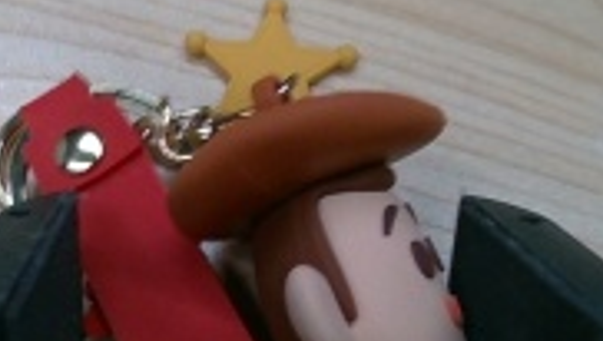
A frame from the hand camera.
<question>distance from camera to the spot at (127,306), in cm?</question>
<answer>Close to 9.5 cm.</answer>
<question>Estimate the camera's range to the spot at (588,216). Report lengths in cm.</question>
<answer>The depth is 12.5 cm.</answer>
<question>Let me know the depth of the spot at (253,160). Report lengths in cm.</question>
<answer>It's roughly 8.6 cm from the lens.</answer>
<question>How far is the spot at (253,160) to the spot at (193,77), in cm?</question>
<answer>It's about 4.6 cm.</answer>
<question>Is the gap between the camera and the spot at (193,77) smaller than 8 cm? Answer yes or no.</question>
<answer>no</answer>
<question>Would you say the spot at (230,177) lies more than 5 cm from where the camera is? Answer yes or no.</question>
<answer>yes</answer>
